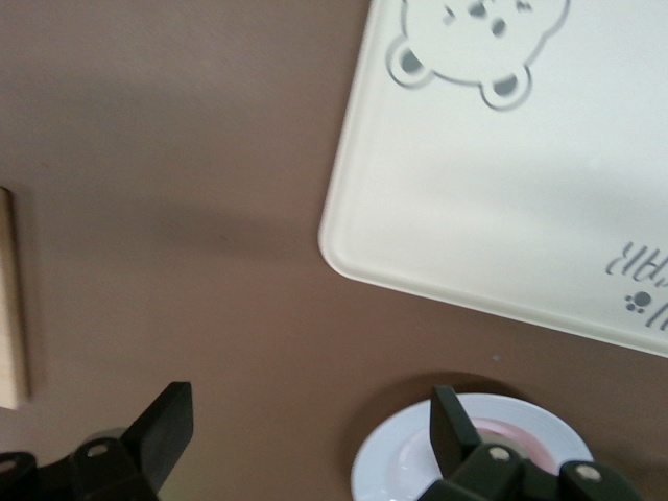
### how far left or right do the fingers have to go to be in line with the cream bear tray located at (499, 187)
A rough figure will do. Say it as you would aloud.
Fourteen centimetres right

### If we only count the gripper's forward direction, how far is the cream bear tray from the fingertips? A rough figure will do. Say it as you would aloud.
Sixteen centimetres

